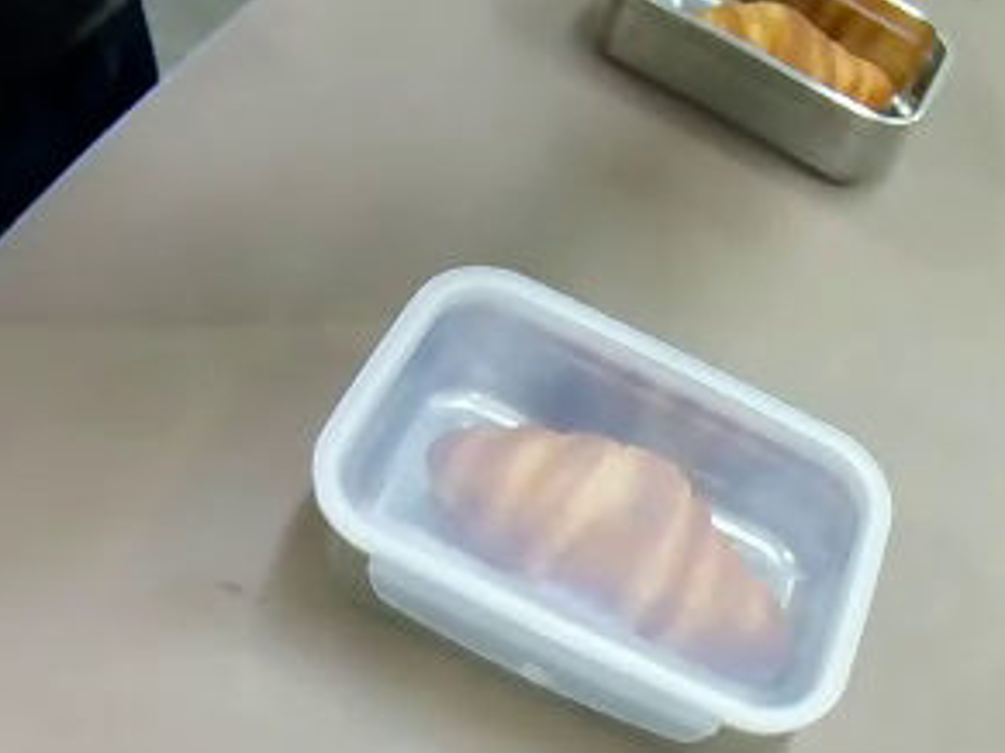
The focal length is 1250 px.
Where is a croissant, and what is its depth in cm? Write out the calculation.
Position in the image: (588, 516)
Opposite edges: (437, 442), (779, 609)
Apparent size = √((779 − 437)² + (609 − 442)²) = 381 px
True size ≈ 14.3 cm
Depth = focal length × true size / apparent size = 1250 × 14.3 / 381 = 46.9 cm
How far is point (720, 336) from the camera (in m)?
0.56
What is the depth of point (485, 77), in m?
0.62
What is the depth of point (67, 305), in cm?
47.4
